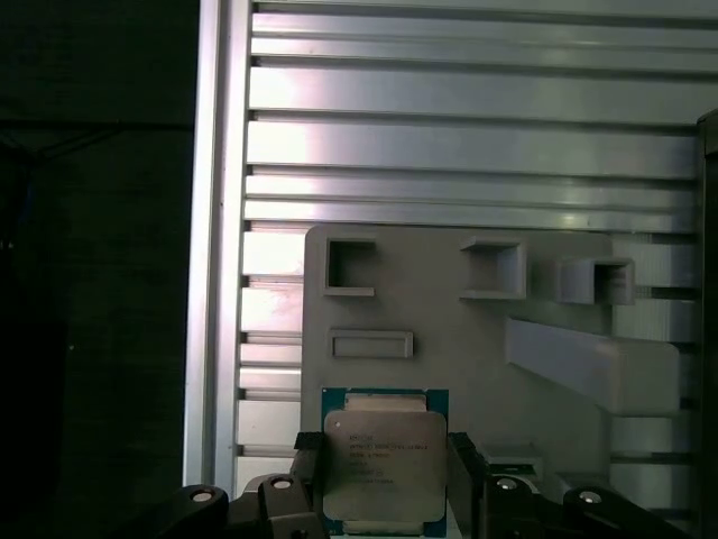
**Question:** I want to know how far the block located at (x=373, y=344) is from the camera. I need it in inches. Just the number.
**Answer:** 11.8

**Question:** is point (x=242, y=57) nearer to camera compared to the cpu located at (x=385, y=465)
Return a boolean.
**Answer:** false

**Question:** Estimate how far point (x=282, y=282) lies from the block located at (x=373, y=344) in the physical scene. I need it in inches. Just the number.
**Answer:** 3.1

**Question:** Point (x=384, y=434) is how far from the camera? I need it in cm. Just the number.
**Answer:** 15.1

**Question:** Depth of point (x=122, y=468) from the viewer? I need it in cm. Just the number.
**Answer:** 112.1

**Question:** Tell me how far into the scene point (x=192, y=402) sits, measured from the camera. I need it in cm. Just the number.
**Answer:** 31.3

